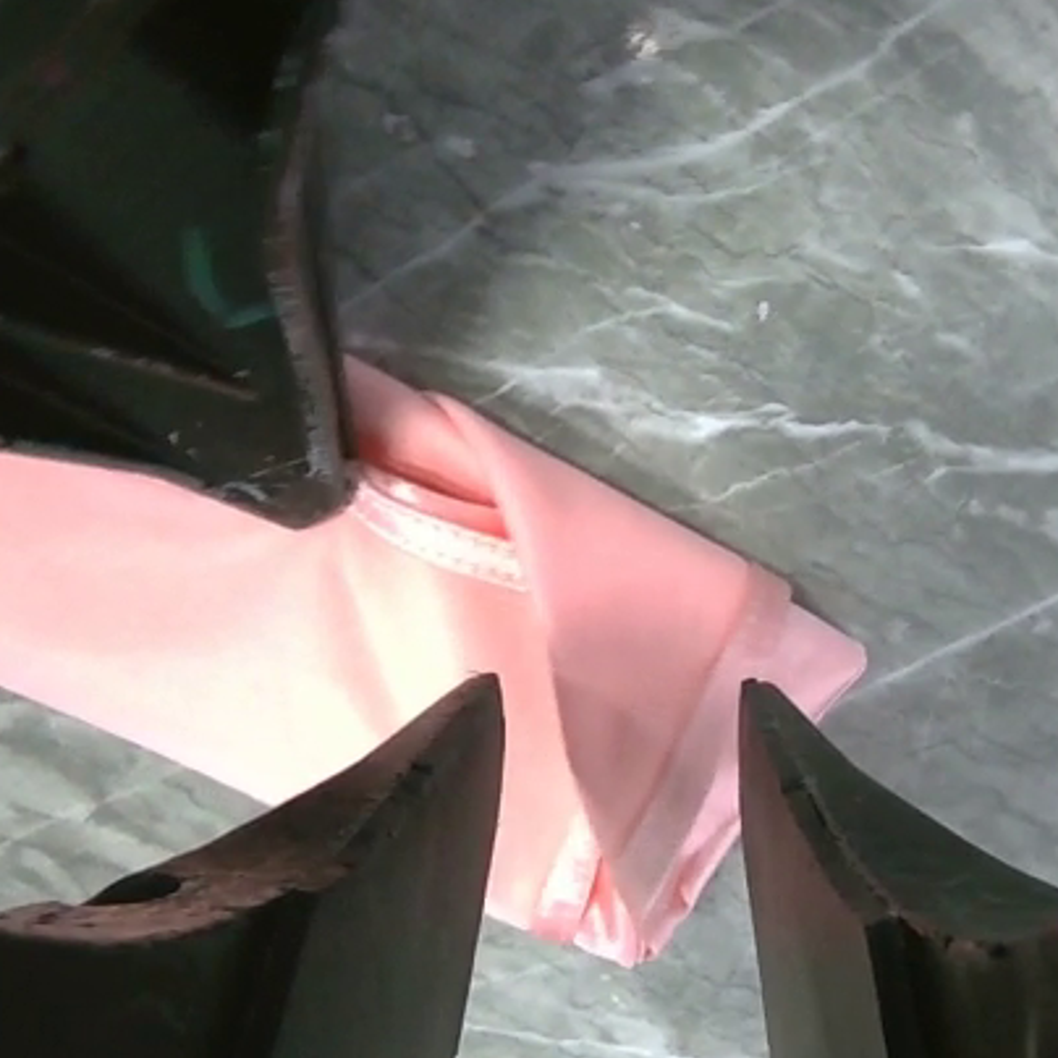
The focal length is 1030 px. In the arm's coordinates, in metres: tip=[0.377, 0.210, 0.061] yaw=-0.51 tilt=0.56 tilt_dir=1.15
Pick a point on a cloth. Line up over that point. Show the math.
Cloth: at (255, 650)
Where the gripper would land: (626, 653)
Offset right in the image ≈ -0.068 m
Offset up in the image ≈ -0.006 m
Image right, in the arm's axes = (cos(yaw), sin(yaw)) = (cos(-0.51), sin(-0.51)) = (0.873, -0.488)
Image up, in the arm's axes = (-sin(yaw), cos(yaw)) = (0.488, 0.873)
Move = offset right · image right + offset up · image up = -0.068 · (0.873, -0.488) + (-0.006) · (0.488, 0.873) = (-0.062, 0.028) m
New position = tip + move = (0.377, 0.210) + (-0.062, 0.028) = (0.315, 0.238) m
Distance to move = √((-0.062)² + 0.028²) = 0.068 m
Lined up before the move (within 0.02 m)? 0.068 ≥ 0.02, so no
